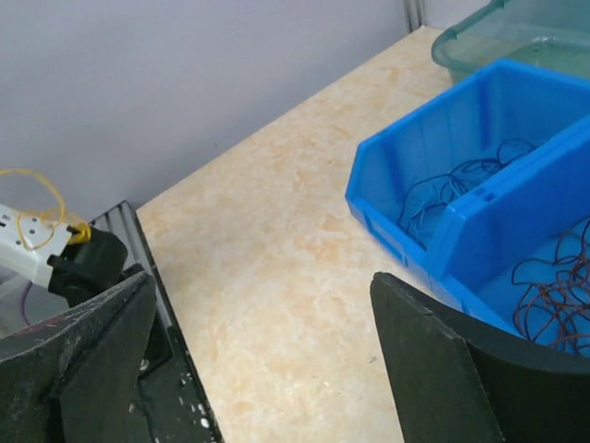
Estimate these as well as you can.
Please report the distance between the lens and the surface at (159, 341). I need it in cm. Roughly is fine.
Approximately 50 cm.
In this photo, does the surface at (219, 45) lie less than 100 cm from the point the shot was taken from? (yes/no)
Yes.
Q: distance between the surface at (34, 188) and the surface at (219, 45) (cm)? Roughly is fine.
Approximately 42 cm.
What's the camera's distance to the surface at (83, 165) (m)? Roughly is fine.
Approximately 0.71 m.
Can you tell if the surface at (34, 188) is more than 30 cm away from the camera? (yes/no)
Yes.
